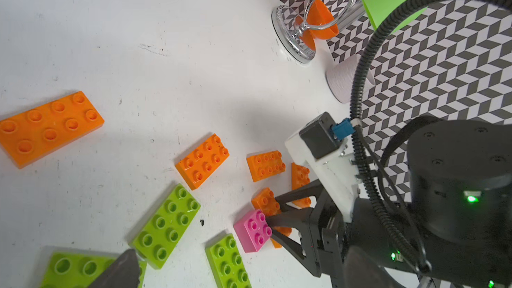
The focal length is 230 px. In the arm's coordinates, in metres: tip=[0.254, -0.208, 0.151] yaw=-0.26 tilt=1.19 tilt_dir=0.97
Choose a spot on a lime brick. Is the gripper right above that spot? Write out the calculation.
Lime brick: pixel (79, 280)
Where the gripper would land: (117, 267)
Error right in the picture ≈ -0.026 m
Error up in the picture ≈ -0.009 m
Picture right, in the arm's axes = (cos(yaw), sin(yaw)) = (cos(-0.26), sin(-0.26)) = (0.966, -0.257)
Picture up, in the arm's axes = (-sin(yaw), cos(yaw)) = (0.257, 0.966)
Move = error right × picture right + error up × picture up = -0.026 × (0.966, -0.257) + (-0.009) × (0.257, 0.966) = (-0.027, -0.002) m
Goal = tip + move = (0.254, -0.208) + (-0.027, -0.002) = (0.227, -0.210) m
Length of the move = √((-0.027)² + (-0.002)²) = 0.027 m
Lined up (within 0.02 m)? 0.027 ≥ 0.02, so no
